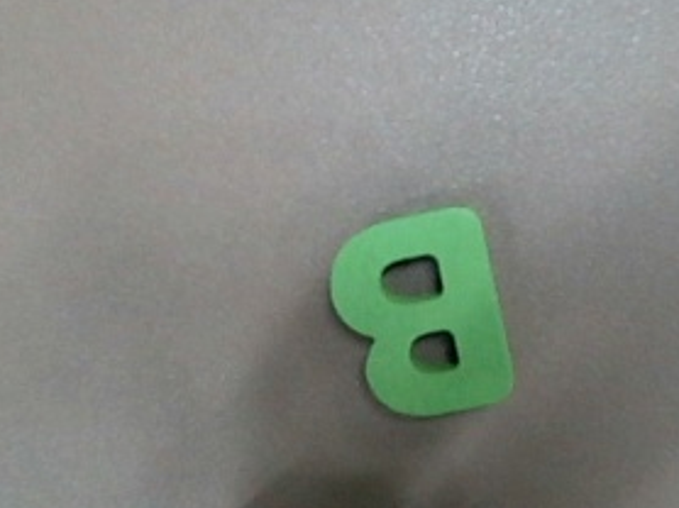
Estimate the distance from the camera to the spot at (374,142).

about 14.9 cm

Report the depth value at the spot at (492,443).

about 15.2 cm

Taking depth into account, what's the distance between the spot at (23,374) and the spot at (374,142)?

about 7.0 cm

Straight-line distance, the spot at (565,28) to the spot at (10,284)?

about 9.9 cm

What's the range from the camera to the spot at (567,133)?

about 14.6 cm

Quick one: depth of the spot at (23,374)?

about 16.0 cm

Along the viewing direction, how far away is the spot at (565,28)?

about 14.4 cm

